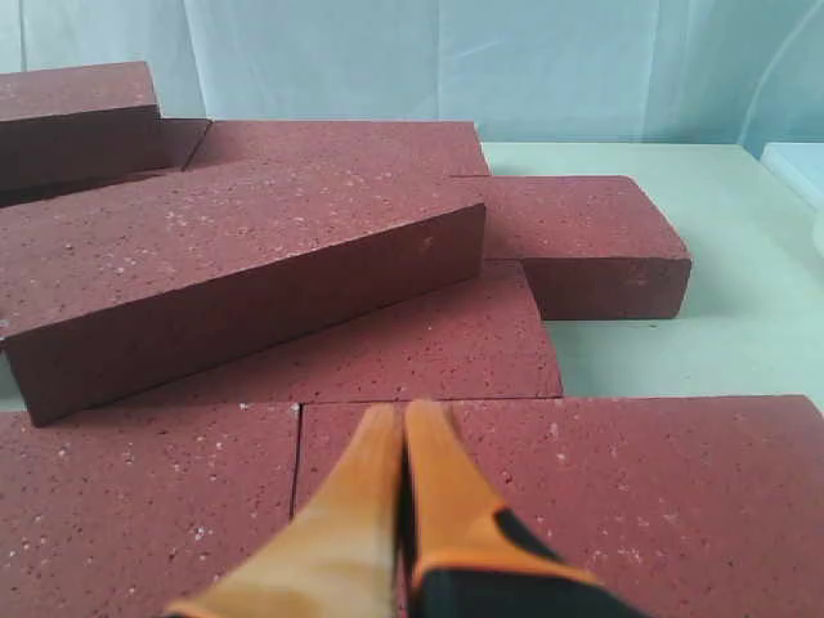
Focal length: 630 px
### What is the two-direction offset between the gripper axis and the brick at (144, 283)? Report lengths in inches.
Left by 4.5 inches / down by 1.1 inches

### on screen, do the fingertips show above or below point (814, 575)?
Above

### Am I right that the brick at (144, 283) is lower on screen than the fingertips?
No

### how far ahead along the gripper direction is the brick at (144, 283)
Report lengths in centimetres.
16.2 centimetres

